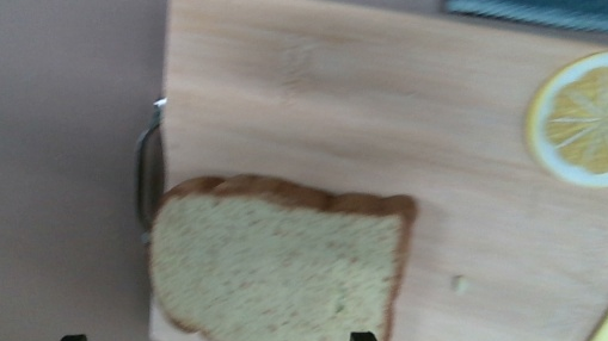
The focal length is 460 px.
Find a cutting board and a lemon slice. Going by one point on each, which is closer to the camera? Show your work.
Cutting board: at (335, 97), depth ~ 22.6 cm
Lemon slice: at (578, 115), depth ~ 19.5 cm
Depths: 19.5 < 22.6
Closer: lemon slice
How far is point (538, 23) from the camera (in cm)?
19.7
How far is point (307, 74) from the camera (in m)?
0.226
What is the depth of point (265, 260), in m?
0.253
